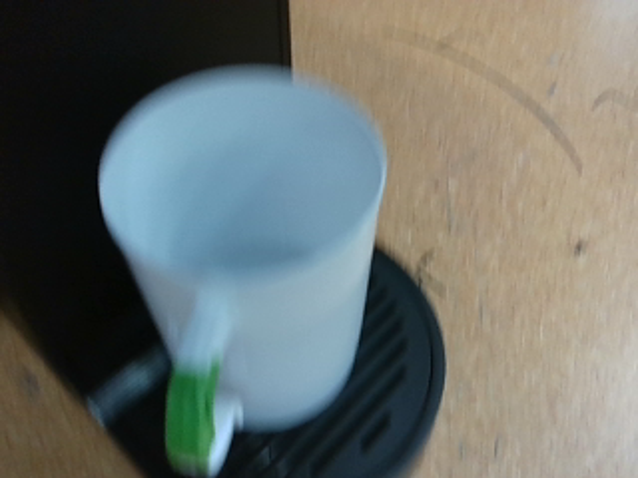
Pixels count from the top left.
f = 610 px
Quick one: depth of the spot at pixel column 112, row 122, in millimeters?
179 mm
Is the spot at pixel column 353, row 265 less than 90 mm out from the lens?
nope
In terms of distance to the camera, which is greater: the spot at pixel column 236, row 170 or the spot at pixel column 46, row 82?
the spot at pixel column 236, row 170
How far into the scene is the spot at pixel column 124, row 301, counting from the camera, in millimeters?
224 mm
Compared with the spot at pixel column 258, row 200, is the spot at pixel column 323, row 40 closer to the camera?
nope
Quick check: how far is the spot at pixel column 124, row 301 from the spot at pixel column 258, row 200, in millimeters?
63 mm
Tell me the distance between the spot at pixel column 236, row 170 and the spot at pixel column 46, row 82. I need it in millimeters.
62 mm
